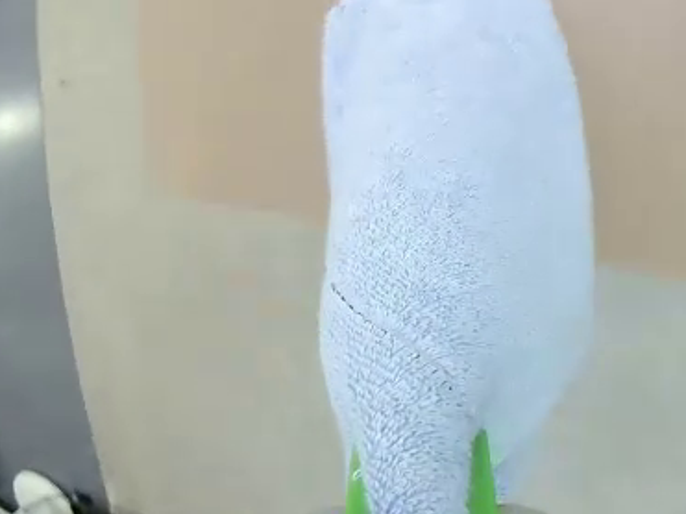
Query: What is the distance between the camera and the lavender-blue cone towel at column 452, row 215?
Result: approx. 144 mm
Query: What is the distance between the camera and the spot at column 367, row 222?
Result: approx. 144 mm
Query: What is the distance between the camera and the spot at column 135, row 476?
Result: approx. 2292 mm
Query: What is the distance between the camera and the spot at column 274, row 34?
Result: approx. 605 mm
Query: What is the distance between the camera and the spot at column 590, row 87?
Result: approx. 523 mm
